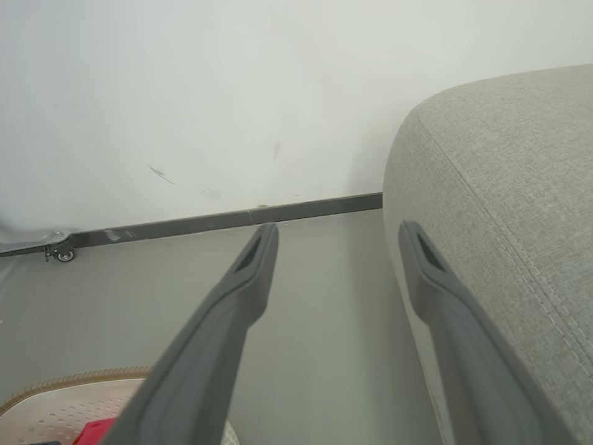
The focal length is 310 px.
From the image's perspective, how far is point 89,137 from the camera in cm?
67.7

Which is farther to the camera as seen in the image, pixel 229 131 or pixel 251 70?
pixel 229 131

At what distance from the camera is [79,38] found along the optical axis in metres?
0.561

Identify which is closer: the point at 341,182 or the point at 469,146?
the point at 469,146

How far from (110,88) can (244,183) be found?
1.001 ft

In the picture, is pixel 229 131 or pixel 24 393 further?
pixel 229 131

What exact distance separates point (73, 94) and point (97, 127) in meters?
0.068

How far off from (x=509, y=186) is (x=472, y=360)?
20.4 centimetres

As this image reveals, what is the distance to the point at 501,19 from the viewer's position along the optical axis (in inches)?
19.43

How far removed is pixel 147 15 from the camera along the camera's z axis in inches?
21.00

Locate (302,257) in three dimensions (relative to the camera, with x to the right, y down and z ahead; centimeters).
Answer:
(1.5, 8.1, 69.4)

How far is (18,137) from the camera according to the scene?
681mm

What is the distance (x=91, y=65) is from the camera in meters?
0.587

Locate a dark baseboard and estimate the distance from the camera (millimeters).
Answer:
(223,219), 799 millimeters

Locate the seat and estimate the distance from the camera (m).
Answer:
(576, 186), 0.184 m

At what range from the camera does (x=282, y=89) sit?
0.596 meters

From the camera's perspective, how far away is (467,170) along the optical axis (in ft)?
0.825

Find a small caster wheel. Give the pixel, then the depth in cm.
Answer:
(64,254), 82.7 cm

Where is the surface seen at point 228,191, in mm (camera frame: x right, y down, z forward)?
(-159, -72, 752)

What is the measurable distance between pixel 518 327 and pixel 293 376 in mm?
405
